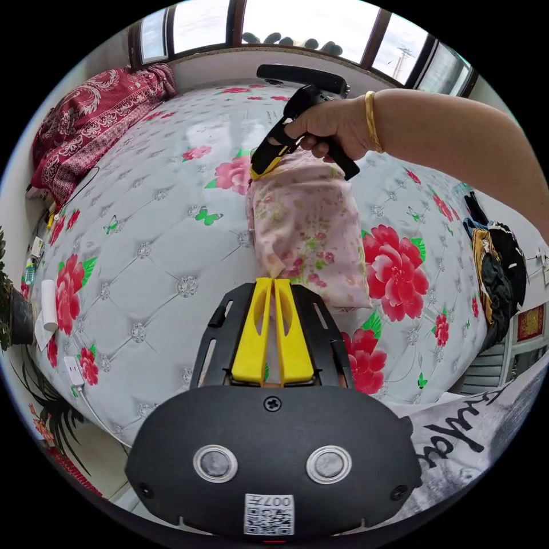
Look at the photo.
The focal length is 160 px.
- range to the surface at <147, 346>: 18.5 centimetres
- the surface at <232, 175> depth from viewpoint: 29.5 centimetres
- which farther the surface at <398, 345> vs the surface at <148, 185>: the surface at <148, 185>
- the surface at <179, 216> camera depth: 25.3 centimetres
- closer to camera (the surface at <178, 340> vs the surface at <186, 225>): the surface at <178, 340>
